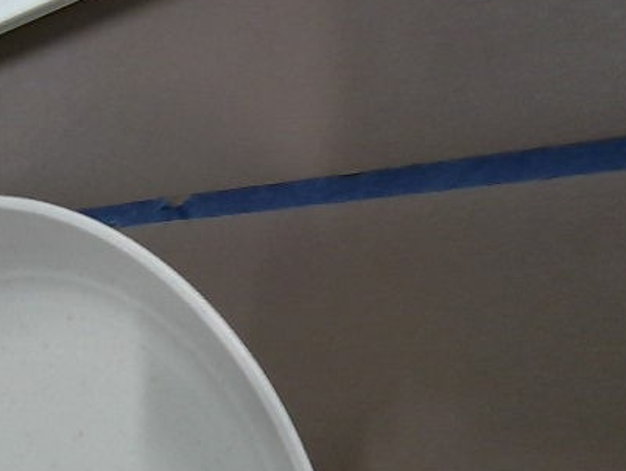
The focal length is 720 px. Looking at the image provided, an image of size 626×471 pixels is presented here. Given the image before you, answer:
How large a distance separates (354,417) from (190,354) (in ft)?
0.245

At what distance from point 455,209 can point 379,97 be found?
1.86 inches

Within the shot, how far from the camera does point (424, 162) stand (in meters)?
0.242

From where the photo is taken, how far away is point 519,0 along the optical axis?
0.232 m

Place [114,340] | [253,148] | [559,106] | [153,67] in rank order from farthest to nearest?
[153,67] → [253,148] → [559,106] → [114,340]

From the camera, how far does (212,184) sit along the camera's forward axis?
0.274 m

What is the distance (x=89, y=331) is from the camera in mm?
197

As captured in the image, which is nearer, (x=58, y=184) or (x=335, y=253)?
(x=335, y=253)

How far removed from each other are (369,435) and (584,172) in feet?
0.355

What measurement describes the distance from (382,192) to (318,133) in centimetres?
3.3

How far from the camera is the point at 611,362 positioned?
21.5 cm

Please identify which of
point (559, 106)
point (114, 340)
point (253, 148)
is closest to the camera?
point (114, 340)

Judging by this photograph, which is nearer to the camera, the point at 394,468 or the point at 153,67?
the point at 394,468

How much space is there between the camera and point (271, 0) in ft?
0.881

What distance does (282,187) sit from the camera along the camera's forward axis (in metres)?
0.262

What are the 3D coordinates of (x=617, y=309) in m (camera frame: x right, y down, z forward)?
(0.089, 0.022, 0.215)

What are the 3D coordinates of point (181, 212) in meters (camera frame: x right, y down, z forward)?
(-0.051, -0.009, 0.278)

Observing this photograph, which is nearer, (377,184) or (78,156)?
(377,184)

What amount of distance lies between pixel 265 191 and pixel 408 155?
0.055 m

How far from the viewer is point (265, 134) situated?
0.266 m

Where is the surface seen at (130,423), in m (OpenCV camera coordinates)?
(-0.049, 0.051, 0.192)

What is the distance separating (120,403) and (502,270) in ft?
0.401

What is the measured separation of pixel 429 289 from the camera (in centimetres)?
23.8
